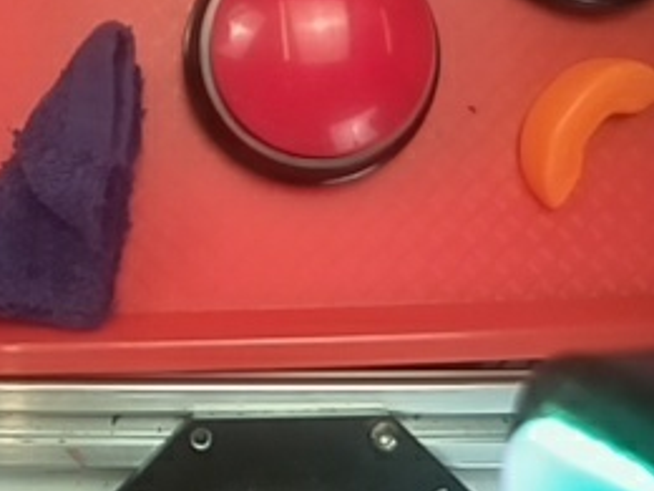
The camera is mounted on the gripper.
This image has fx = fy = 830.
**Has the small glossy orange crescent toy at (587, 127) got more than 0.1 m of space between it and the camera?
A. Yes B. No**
A

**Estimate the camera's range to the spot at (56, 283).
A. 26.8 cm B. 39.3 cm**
A

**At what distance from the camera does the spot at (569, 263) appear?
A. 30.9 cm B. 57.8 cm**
A

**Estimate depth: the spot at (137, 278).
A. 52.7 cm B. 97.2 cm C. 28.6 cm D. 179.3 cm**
C

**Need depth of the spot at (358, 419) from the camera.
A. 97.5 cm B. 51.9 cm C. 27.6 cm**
C

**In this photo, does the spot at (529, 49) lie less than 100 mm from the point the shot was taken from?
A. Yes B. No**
B

